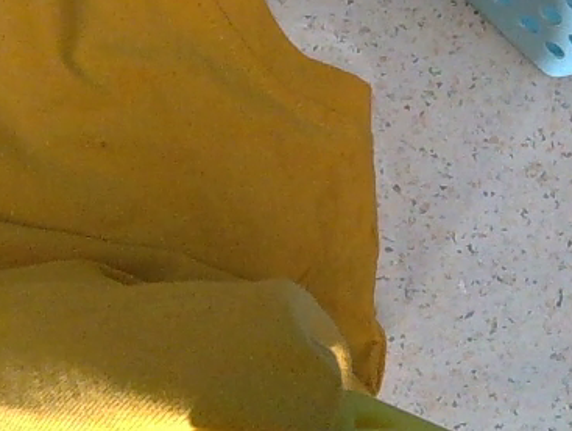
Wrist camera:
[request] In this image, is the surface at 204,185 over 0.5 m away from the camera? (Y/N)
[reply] N
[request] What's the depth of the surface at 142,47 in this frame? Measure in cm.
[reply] Looks like 21.9 cm.
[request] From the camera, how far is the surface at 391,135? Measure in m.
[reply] 0.240 m from the camera.
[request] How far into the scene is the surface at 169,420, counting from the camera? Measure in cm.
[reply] I'd say 9.1 cm.
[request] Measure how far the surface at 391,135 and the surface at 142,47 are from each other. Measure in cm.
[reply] My estimate is 10.0 cm.
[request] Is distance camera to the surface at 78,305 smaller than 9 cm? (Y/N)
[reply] N
